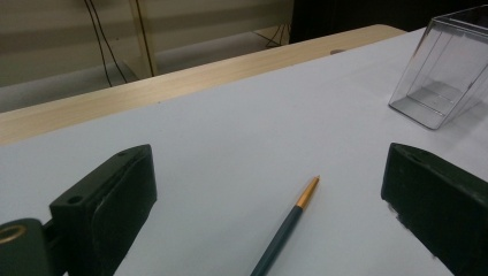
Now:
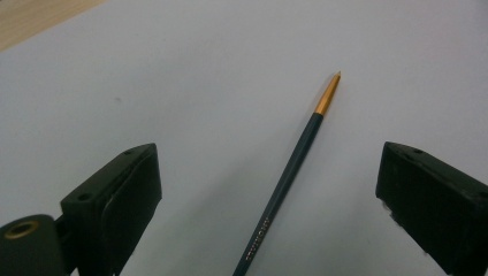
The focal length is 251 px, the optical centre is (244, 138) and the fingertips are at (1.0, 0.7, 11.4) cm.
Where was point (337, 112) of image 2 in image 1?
[316, 208]
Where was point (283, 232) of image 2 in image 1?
out of view
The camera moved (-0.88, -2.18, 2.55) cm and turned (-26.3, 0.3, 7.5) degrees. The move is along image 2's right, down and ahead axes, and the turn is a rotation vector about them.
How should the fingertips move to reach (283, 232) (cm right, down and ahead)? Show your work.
Same point in image 1: out of view, so can't triangulate
Depth by eye ≈ 13.7 cm
Right of the camera = (x - centre x) × depth / focal length = (283 - 244) × 13.7 / 251 = 2.1 cm
Down from the camera = (y - centre y) × depth / focal length = (232 - 138) × 13.7 / 251 = 5.1 cm
From the fingertips = (right, down, depth) - fingertips = (2.1, 5.1, 13.7) - (1.0, 0.7, 11.4) = (1.1, 4.4, 2.3) cm
Would the fingertips close on that exact spot? no
